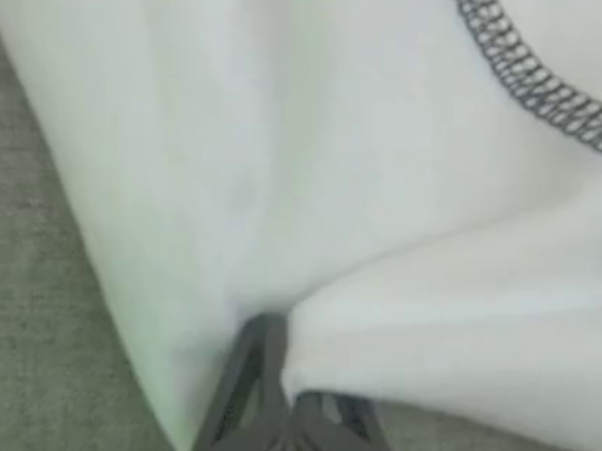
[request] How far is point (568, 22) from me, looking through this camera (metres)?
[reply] 0.130 metres from the camera.
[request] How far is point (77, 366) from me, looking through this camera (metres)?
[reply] 0.101 metres from the camera.
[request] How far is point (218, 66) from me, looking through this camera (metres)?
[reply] 0.108 metres from the camera.
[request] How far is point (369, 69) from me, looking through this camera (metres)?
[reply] 0.117 metres from the camera.
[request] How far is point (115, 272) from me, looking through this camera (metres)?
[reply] 0.101 metres from the camera.
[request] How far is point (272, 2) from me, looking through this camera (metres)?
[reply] 0.112 metres from the camera.
